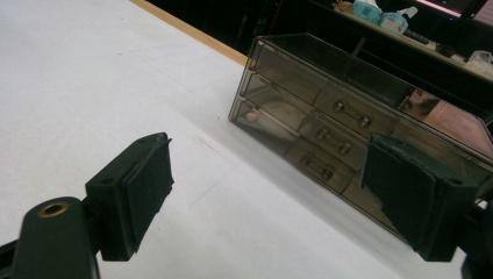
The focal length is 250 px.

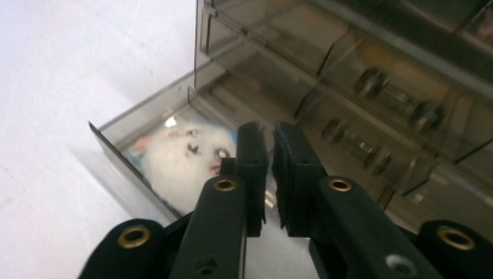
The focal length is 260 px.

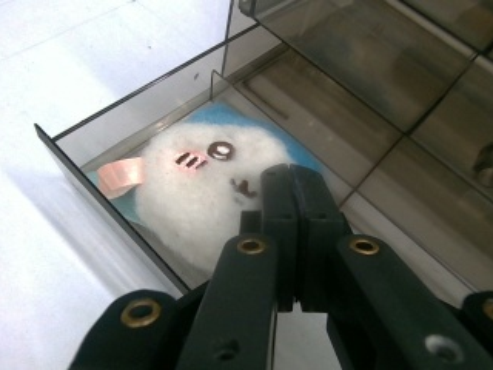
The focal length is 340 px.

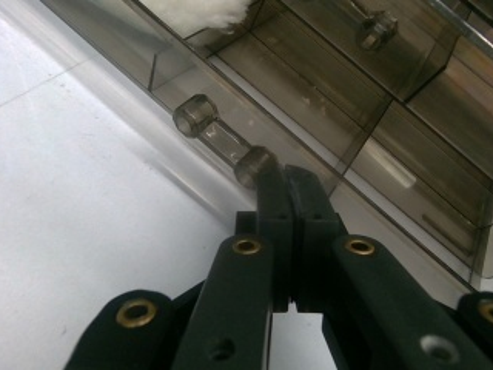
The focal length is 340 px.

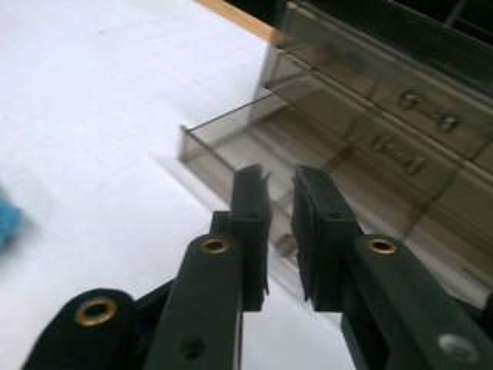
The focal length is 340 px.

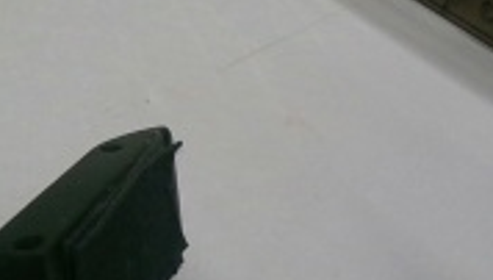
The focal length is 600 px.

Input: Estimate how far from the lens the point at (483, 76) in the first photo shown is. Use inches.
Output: Roughly 38.2 inches from the viewpoint.
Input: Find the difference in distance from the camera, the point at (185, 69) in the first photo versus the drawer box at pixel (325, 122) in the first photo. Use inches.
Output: The point at (185, 69) in the first photo is 5.1 inches farther back.
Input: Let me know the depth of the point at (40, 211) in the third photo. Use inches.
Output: Approximately 4.5 inches.
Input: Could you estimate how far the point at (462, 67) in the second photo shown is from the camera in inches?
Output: That's 3.8 inches.
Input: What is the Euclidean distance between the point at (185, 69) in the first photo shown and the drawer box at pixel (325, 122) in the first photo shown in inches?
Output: They're about 9.0 inches apart.
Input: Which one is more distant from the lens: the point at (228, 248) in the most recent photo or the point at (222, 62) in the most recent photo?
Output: The point at (222, 62) in the most recent photo is the more distant one.
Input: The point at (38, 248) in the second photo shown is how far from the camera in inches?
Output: Approximately 5.1 inches.
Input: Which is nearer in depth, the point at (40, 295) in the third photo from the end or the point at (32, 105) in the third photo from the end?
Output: The point at (40, 295) in the third photo from the end is closest.
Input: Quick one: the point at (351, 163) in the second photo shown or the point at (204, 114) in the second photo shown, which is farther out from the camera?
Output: The point at (204, 114) in the second photo shown, I'd say.
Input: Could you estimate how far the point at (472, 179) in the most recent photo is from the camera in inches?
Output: About 7.5 inches from the camera.
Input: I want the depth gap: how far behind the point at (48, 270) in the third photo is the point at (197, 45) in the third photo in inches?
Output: The point at (197, 45) in the third photo is farther by 2.4 inches.
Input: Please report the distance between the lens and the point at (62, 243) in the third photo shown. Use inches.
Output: The depth is 4.4 inches.
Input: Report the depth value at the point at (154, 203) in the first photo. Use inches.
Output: The camera is 3.4 inches from the point at (154, 203) in the first photo.
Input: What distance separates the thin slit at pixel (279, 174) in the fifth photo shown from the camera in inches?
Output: Depth: 10.0 inches.
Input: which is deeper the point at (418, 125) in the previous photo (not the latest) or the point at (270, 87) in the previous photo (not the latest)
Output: Looks like the point at (270, 87) in the previous photo (not the latest).
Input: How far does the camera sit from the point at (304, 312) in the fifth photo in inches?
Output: Close to 7.1 inches.
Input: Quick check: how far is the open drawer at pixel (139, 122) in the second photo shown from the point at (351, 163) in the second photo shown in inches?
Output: Just about 5.5 inches.
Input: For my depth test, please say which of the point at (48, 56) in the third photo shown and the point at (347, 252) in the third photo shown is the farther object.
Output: The point at (48, 56) in the third photo shown is the more distant one.
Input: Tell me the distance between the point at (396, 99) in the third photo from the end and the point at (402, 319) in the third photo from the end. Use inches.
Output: Straight line: 3.4 inches.
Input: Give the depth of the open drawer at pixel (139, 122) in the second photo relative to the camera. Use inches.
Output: That's 7.1 inches.
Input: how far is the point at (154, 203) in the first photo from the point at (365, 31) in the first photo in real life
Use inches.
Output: Looks like 47.1 inches.
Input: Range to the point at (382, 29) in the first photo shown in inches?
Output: It's 40.7 inches away.
